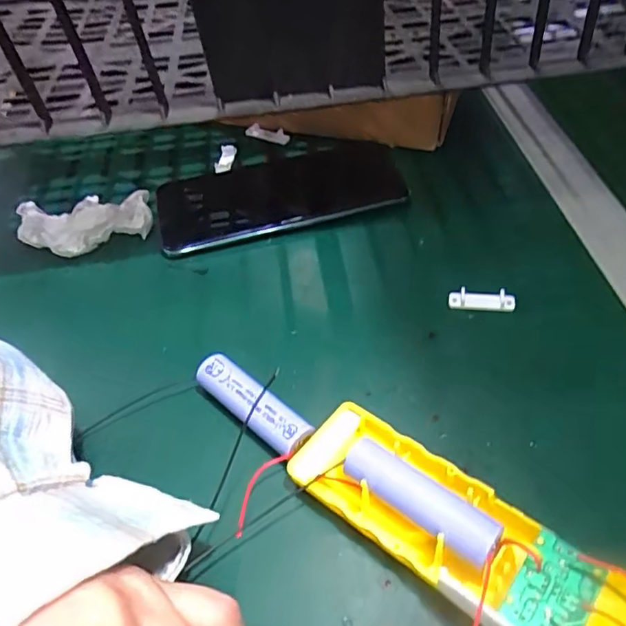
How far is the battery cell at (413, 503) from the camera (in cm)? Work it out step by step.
Opposite edges: (350, 447), (491, 549)
True size ≈ 6.8 cm
Apparent size = √((491 - 350)² + (549 - 447)²) = 174 px
Focal length ≈ 540 px
Depth = focal length · true size / apparent size = 540 · 6.8 / 174 = 21.1 cm
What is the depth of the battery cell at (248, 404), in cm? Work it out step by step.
Opposite edges: (202, 360), (298, 443)
True size ≈ 6.0 cm
Apparent size = √((298 - 202)² + (443 - 360)²) = 127 px
Depth = focal length · true size / apparent size = 540 · 6.0 / 127 = 25.5 cm
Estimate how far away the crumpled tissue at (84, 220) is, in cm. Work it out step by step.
Opposite edges: (16, 233), (153, 218)
True size ≈ 8.5 cm
Apparent size = √((153 - 16)² + (233 - 218)²) = 138 px
Depth = focal length · true size / apparent size = 540 · 8.5 / 138 = 33.3 cm
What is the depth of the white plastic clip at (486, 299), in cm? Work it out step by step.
Opposite edges: (448, 297), (516, 301)
True size ≈ 3.9 cm
Apparent size = √((516 - 448)² + (301 - 297)²) = 68 px
Depth = focal length · true size / apparent size = 540 · 3.9 / 68 = 31.0 cm
